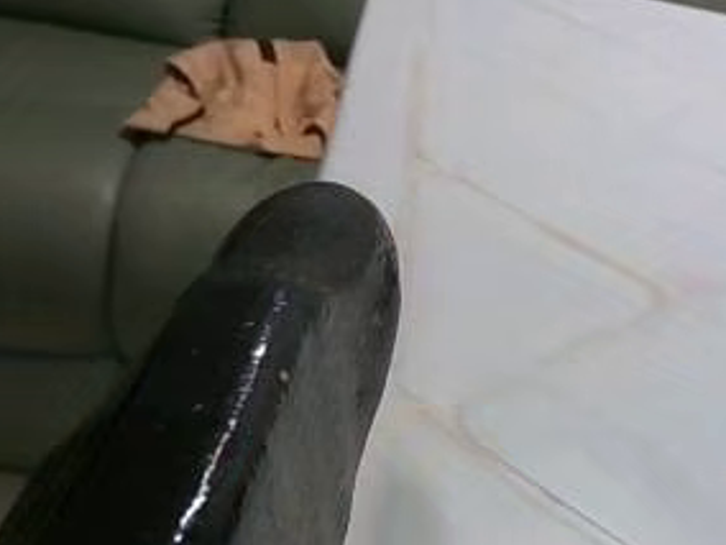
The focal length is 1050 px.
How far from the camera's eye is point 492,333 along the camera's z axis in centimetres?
31.8

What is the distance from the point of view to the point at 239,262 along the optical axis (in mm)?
86

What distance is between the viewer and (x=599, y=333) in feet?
1.07

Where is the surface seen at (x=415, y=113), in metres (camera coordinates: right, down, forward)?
(0.023, -0.069, 0.457)

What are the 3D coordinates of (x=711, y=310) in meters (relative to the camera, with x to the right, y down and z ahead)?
(0.118, 0.014, 0.346)

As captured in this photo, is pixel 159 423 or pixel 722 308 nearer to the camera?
pixel 159 423

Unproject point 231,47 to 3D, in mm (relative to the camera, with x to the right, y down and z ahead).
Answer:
(-142, -247, 1167)

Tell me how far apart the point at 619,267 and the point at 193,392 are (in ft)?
1.01

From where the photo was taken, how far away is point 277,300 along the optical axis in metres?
0.08

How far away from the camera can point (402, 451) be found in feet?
0.88

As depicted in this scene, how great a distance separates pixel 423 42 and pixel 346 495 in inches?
18.57

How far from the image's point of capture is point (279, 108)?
1099 millimetres

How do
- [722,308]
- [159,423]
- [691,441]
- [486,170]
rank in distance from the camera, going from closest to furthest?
[159,423], [691,441], [722,308], [486,170]

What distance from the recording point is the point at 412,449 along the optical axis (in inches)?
10.59

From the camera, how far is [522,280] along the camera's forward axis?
1.139 ft

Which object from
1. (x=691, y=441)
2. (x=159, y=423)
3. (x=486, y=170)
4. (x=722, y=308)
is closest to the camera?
(x=159, y=423)

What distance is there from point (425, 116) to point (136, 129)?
0.62 metres

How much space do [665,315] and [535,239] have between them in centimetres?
5.7

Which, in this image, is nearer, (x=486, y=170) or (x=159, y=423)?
(x=159, y=423)

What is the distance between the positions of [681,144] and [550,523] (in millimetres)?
276

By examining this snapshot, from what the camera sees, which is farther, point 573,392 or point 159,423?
point 573,392

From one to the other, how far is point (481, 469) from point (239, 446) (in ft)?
0.68

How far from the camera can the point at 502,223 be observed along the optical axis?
379mm
